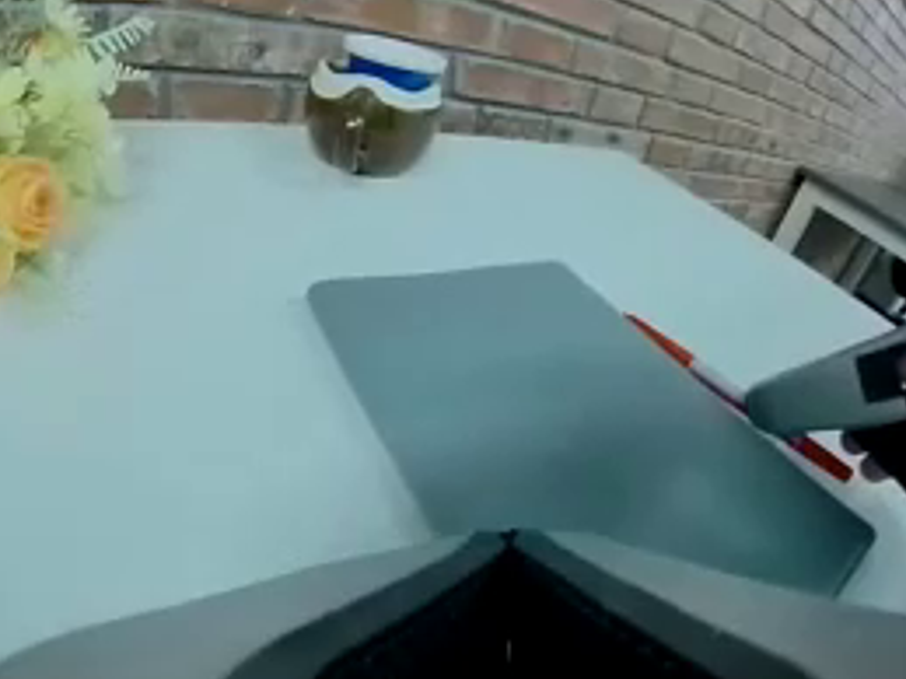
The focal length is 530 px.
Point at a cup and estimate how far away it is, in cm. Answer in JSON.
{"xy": [372, 106], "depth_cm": 33.3}
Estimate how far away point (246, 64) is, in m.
0.467
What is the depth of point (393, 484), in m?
0.163
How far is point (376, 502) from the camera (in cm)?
15.5
